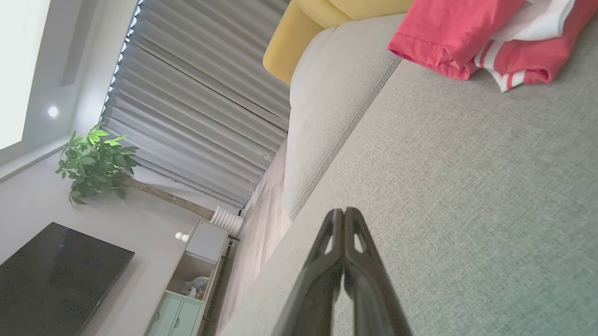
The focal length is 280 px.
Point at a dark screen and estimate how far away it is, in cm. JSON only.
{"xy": [35, 293], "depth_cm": 188.2}
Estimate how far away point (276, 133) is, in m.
3.759
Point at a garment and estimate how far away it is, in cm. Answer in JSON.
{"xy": [489, 17], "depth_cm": 16.5}
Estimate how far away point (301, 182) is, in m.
0.662
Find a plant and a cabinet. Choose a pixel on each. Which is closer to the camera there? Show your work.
Plant: pixel (95, 163), depth ≈ 277.4 cm
Cabinet: pixel (180, 310), depth ≈ 216.7 cm
Comparison: 216.7 < 277.4
Answer: cabinet
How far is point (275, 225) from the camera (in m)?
2.138
